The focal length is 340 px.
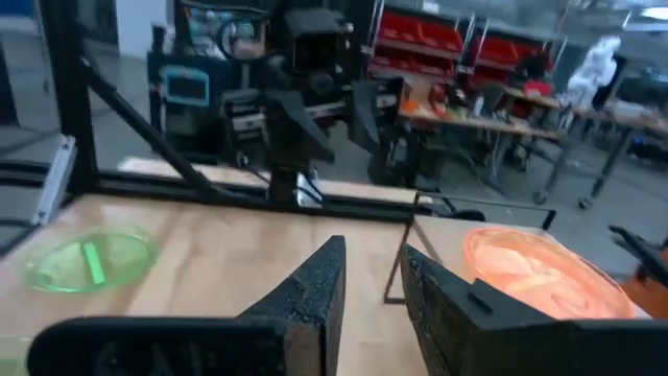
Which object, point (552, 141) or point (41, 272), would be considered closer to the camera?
point (41, 272)

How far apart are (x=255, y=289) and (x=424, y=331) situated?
0.420m

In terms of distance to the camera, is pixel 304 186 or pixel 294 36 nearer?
pixel 294 36

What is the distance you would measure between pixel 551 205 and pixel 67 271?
12.159 ft

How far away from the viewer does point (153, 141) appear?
58.3cm

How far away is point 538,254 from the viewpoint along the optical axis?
0.382 metres

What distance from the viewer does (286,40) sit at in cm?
32.0

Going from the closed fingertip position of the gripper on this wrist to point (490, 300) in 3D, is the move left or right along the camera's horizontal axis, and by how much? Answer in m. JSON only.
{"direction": "right", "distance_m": 0.019}

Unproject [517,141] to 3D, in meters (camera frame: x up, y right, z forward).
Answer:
(0.534, 2.019, 3.737)

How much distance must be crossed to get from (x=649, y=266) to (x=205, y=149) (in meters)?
2.880

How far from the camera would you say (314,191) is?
2.364 feet

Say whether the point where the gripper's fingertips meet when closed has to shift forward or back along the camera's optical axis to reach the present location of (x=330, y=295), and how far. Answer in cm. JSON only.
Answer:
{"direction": "back", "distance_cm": 4.0}

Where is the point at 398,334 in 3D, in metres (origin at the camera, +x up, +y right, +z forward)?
(-0.190, 0.082, 0.442)

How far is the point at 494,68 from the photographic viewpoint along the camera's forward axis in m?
3.830

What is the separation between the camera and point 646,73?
4.418 meters

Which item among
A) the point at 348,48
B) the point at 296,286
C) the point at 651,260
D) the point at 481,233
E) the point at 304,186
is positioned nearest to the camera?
the point at 296,286

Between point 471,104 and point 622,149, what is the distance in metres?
1.473

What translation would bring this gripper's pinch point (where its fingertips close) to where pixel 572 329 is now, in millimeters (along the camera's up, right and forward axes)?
(3, 15, -73)

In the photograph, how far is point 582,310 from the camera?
309 millimetres

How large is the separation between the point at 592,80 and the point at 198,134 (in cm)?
324.6

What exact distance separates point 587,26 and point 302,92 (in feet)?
19.103

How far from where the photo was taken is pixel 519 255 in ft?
1.247

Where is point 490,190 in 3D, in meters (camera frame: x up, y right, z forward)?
(-0.010, 1.527, 3.329)

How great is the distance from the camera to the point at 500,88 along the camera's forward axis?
3.366m

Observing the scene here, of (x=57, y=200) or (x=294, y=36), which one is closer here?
(x=294, y=36)

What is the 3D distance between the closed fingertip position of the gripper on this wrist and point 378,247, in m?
0.525

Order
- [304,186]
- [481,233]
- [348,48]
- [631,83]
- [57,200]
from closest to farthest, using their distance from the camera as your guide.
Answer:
[348,48]
[481,233]
[57,200]
[304,186]
[631,83]
